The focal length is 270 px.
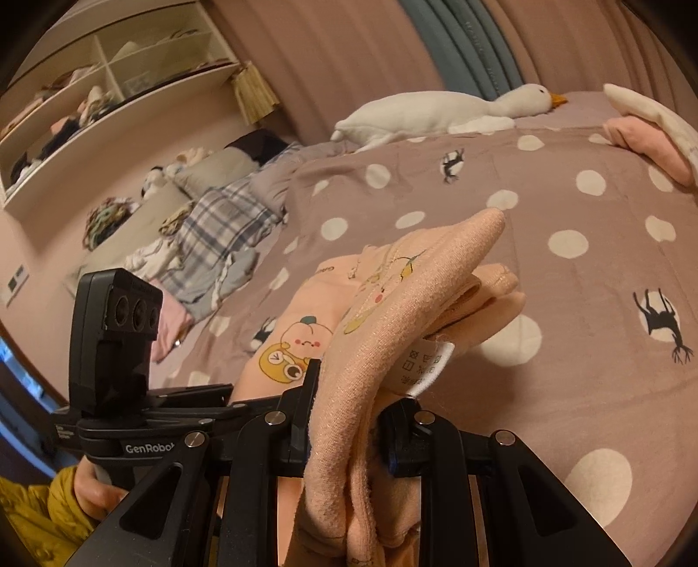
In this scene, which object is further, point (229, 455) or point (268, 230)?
point (268, 230)

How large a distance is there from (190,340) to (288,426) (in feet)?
2.163

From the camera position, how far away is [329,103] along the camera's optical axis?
1189 mm

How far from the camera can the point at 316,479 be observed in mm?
67

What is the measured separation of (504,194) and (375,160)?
0.336 meters

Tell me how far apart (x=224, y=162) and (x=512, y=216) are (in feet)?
4.174

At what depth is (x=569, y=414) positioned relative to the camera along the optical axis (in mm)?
153

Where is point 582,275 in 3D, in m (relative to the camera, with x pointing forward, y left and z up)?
(0.225, -0.265, 0.033)

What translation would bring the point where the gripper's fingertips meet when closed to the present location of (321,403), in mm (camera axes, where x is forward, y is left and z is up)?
(-55, 9, 8)

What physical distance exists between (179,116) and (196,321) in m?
1.288

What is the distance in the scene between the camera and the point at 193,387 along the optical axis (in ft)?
0.588

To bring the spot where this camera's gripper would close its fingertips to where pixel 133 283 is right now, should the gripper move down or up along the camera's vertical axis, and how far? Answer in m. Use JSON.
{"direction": "up", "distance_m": 0.049}

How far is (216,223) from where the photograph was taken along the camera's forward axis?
846 mm

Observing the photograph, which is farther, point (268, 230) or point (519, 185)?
point (268, 230)

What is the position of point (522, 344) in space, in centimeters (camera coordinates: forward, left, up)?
(22.5, -16.8, -3.8)

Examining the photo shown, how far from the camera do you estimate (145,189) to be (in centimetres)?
97.1

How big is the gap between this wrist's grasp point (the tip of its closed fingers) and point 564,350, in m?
0.209

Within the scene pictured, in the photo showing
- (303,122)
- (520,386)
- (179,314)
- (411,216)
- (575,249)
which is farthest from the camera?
(303,122)

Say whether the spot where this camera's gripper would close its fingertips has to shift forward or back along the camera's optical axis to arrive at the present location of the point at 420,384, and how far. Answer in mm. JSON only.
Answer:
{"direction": "back", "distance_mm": 38}

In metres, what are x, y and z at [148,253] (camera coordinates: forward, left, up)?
(0.733, 0.678, 0.172)

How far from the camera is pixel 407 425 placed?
0.082 meters

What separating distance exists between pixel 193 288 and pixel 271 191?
0.468 m

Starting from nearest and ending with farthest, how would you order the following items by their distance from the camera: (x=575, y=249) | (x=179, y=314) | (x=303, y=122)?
1. (x=575, y=249)
2. (x=179, y=314)
3. (x=303, y=122)

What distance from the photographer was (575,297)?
220 millimetres

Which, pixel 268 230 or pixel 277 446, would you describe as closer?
pixel 277 446

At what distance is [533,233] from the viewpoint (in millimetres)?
307

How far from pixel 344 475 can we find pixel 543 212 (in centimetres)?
46.9
